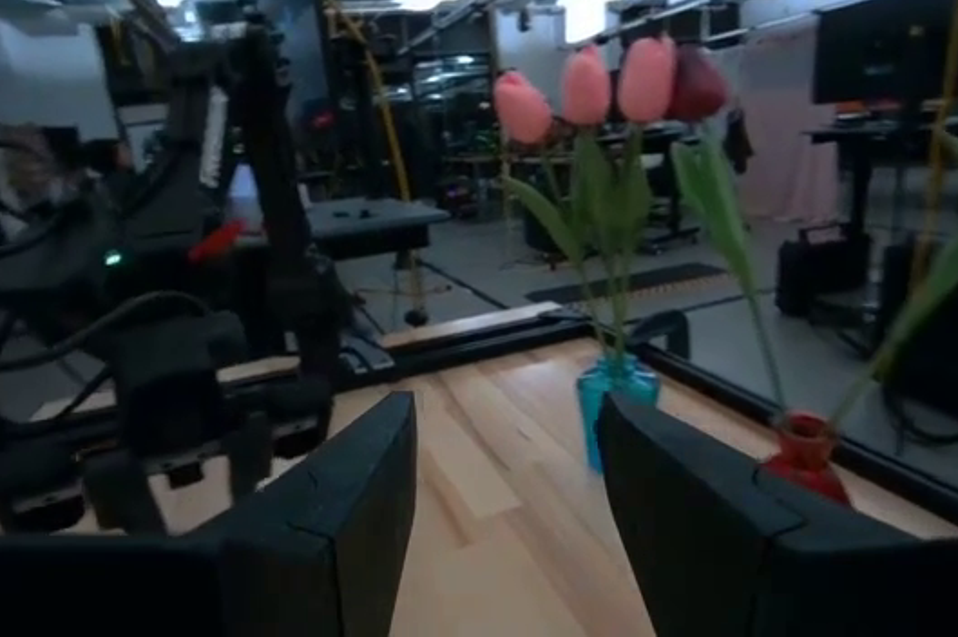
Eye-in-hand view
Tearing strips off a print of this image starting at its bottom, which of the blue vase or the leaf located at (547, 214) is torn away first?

the blue vase

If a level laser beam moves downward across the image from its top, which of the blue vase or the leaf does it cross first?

the leaf

